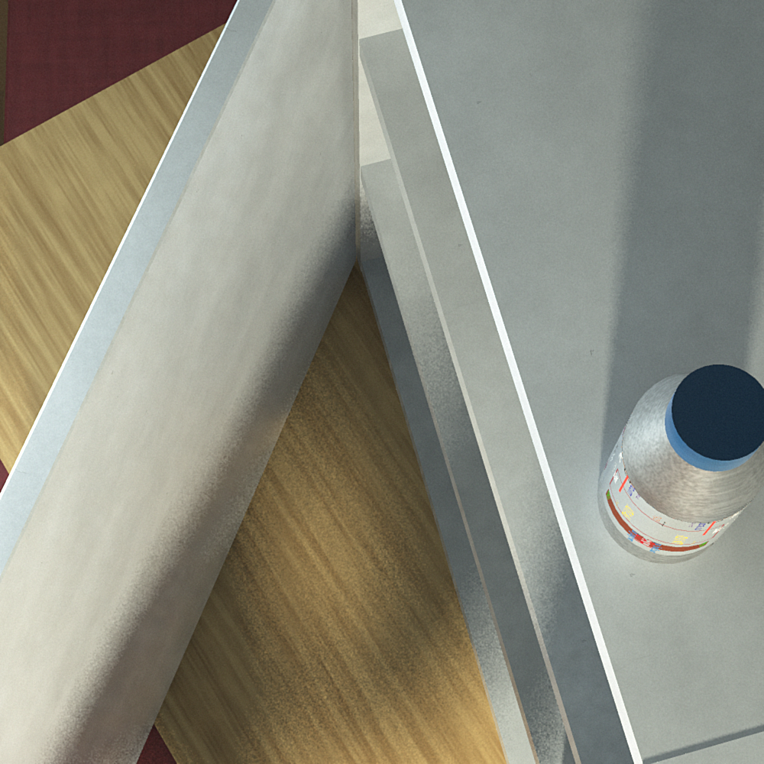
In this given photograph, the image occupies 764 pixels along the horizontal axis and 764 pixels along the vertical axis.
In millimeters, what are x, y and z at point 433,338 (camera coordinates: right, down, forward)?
(28, -23, 967)

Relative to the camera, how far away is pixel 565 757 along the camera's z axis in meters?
0.901

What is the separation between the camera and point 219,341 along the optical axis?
835 mm

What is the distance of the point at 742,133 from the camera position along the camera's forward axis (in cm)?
68.0

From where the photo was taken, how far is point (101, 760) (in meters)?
0.946

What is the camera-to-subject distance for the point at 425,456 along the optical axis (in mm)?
1101

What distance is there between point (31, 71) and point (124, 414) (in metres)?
0.549

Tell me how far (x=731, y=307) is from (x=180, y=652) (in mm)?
511

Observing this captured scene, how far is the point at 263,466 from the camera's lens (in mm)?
1105

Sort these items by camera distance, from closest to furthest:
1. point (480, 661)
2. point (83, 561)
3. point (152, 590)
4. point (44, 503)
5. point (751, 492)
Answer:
1. point (751, 492)
2. point (44, 503)
3. point (83, 561)
4. point (152, 590)
5. point (480, 661)

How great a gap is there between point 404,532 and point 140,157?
1.004ft

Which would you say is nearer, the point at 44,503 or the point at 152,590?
the point at 44,503

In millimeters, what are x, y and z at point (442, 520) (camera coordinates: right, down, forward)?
(37, 85, 1089)

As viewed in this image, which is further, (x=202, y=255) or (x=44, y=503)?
(x=202, y=255)

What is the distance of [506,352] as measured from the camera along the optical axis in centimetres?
66.8

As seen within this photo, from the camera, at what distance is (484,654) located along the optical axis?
106.5 centimetres

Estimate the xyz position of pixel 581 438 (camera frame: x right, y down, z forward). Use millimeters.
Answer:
(72, 20, 644)

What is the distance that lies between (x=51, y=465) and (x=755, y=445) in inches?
10.03

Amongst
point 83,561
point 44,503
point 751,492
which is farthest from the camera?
point 83,561

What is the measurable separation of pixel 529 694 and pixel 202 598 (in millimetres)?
241

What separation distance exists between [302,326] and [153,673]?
0.218 m

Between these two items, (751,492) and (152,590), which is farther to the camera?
(152,590)

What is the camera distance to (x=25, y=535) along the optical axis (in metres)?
0.636
